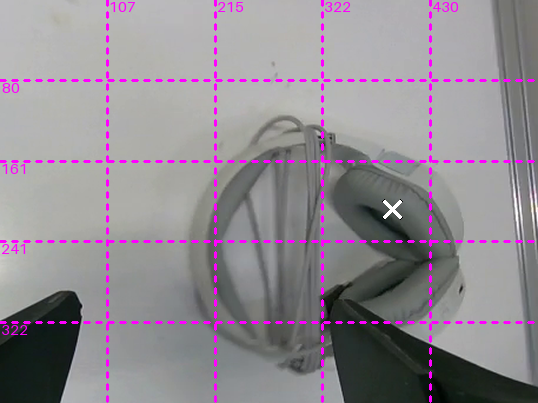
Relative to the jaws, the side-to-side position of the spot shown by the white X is thirteen centimetres to the right.
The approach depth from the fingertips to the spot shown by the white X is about seventeen centimetres.
